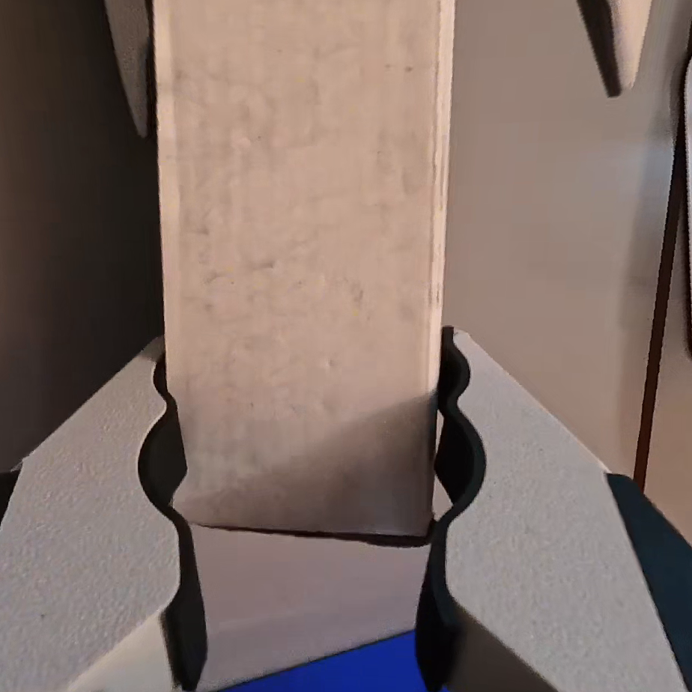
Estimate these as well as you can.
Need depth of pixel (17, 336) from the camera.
It's 161 millimetres away.

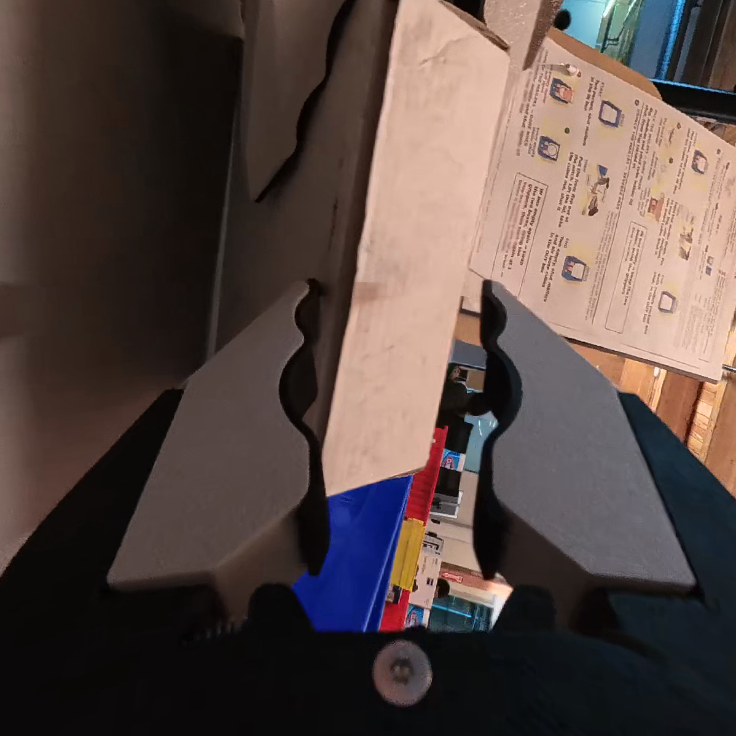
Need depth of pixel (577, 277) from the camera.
It's 523 millimetres away.

